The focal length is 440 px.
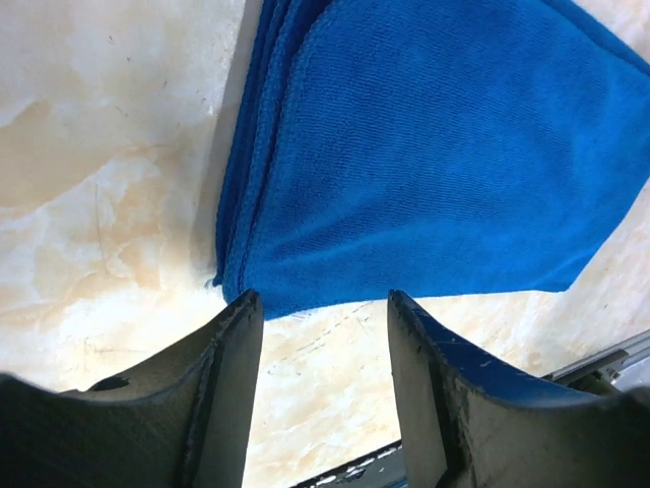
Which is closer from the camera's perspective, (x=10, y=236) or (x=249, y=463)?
(x=10, y=236)

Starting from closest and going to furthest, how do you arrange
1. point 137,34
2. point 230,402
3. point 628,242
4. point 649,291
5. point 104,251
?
point 230,402
point 137,34
point 104,251
point 628,242
point 649,291

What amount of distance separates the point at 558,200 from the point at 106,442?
28.2 centimetres

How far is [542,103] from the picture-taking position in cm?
21.5

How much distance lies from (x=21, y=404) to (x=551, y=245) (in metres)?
0.32

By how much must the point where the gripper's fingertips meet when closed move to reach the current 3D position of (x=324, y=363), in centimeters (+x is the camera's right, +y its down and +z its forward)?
(0.0, 4.9, 10.1)

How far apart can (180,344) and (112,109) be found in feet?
0.25

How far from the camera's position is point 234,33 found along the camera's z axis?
0.13 meters

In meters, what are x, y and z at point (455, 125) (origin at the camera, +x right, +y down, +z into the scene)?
(0.058, -0.052, 0.193)

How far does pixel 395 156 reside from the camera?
184mm

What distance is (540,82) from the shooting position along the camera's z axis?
207mm

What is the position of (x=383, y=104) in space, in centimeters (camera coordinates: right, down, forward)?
(2.2, -5.4, 16.8)

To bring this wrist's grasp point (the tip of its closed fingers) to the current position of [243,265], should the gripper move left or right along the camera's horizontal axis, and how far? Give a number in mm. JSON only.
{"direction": "left", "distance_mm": 32}

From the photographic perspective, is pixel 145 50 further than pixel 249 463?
No

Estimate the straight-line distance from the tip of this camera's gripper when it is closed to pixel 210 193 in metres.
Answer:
0.06

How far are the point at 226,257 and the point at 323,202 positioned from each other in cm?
4.3

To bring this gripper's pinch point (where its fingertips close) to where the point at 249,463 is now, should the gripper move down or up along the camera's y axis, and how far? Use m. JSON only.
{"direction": "down", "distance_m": 0.114}

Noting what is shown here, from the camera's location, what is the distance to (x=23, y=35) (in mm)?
108

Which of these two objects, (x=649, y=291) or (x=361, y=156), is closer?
(x=361, y=156)

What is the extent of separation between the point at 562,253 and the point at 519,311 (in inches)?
2.60

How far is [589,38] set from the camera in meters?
0.21

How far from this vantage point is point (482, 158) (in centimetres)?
21.3

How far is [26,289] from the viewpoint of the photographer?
0.14 m

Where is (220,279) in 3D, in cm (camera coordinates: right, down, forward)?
(-4.2, 1.4, 17.6)

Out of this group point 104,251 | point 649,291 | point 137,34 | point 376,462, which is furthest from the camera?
point 649,291

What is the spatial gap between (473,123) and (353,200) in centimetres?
6.9

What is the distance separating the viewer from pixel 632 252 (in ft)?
1.37
